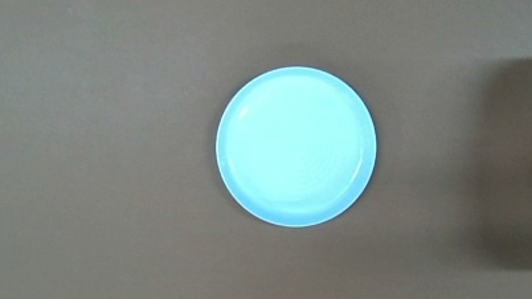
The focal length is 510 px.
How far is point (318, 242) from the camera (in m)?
0.627
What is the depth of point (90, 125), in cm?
60.8
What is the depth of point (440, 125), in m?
0.612
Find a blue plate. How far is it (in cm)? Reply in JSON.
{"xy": [295, 144], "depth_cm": 60.7}
